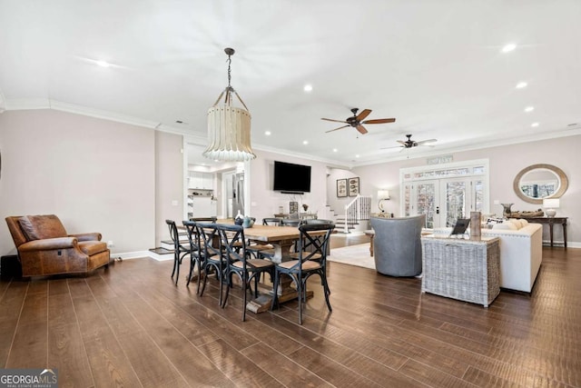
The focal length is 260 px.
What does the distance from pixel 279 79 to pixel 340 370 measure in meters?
3.54

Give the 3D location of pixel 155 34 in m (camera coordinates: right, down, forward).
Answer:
(-1.43, -1.69, 2.79)

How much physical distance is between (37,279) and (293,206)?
21.0 feet

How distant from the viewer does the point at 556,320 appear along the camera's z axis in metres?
2.42

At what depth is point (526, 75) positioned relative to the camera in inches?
148

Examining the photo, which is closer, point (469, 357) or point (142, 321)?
point (469, 357)

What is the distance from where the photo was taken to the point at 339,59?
3295 mm

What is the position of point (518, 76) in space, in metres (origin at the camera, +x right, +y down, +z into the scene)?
(3.28, -1.68, 3.78)

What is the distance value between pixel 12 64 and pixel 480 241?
19.7 ft

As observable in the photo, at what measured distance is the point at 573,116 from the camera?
5.51 metres

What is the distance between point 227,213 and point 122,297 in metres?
7.45

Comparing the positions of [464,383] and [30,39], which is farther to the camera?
[30,39]

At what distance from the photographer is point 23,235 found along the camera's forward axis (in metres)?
3.99

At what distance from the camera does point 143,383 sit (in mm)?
1605

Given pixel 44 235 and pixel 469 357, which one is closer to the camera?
pixel 469 357

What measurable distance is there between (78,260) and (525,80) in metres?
7.21

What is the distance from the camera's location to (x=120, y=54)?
3168mm

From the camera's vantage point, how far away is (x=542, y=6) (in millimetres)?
2438

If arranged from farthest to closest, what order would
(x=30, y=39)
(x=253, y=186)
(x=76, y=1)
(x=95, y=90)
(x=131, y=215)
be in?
(x=253, y=186)
(x=131, y=215)
(x=95, y=90)
(x=30, y=39)
(x=76, y=1)

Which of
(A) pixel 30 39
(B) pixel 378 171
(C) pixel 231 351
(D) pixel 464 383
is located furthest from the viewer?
(B) pixel 378 171

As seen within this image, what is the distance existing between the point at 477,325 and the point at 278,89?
3.84m

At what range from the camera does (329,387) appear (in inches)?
60.9

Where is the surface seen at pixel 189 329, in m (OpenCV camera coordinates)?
(-0.88, 1.18, 2.29)
